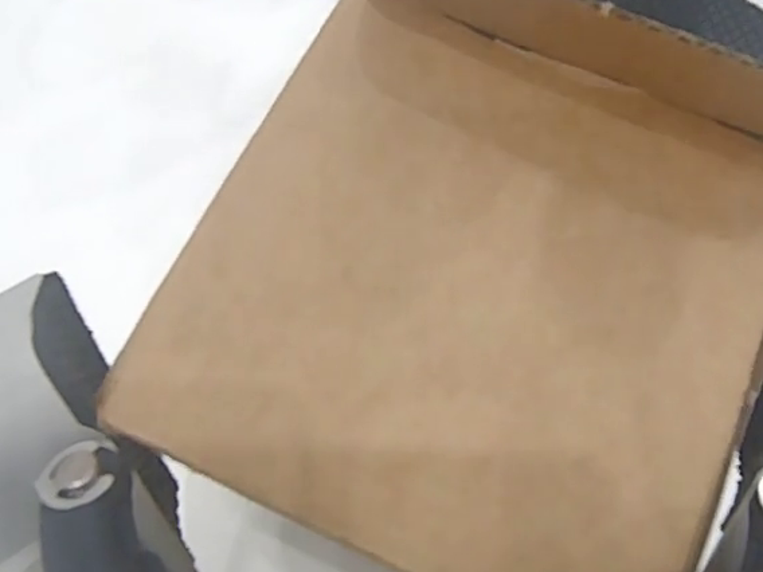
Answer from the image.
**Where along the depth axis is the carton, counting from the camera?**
9.7 cm

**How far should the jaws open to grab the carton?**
8.9 cm

